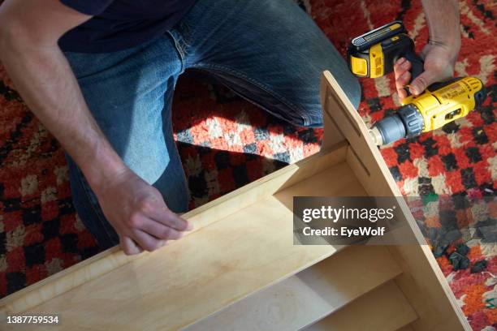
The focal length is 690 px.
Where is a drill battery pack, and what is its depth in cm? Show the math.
Location: (381, 51)
Edge pixels: (348, 61), (412, 41)
Size in pixels = √((412 - 348)² + (61 - 41)²) = 67 px
Physical size ≈ 10.0 cm
Distance from the camera = focal length × physical size / size in pixels = 690 × 10.0 / 67 = 103.0 cm
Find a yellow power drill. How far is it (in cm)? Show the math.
Location: (418, 107)
Edge pixels: (353, 39), (452, 120)
Size in pixels = √((452 - 353)² + (120 - 39)²) = 128 px
Physical size ≈ 18.0 cm
Distance from the camera = focal length × physical size / size in pixels = 690 × 18.0 / 128 = 97.0 cm
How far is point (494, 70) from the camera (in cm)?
112.6
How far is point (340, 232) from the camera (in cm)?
85.9
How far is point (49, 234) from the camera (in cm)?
105.3
